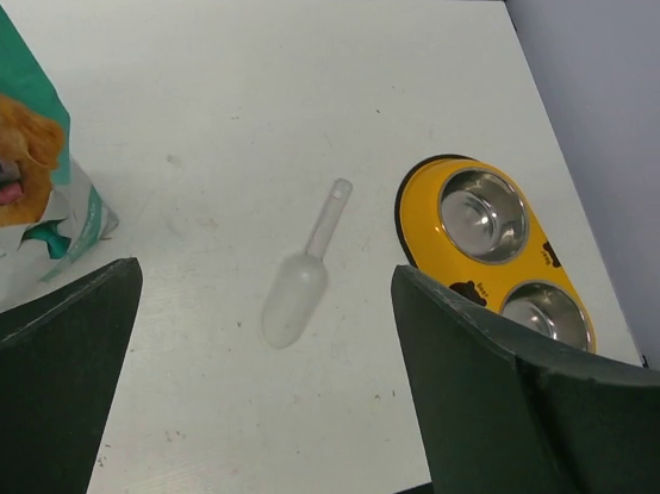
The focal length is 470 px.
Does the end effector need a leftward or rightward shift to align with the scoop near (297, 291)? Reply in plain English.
In this image, the scoop near (297, 291) sits on the gripper's right.
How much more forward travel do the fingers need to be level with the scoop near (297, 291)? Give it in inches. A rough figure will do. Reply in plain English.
In the pointing direction, the distance still to close between the jaws and the scoop near (297, 291) is 9 in.
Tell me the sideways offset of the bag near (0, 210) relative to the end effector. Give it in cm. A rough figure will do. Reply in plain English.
With respect to the gripper tips, the lateral displacement of the bag near (0, 210) is 19 cm to the left.
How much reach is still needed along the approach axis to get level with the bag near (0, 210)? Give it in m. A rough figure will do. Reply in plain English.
In the gripper's forward direction, the gap from the tips to the bag near (0, 210) measures 0.13 m.
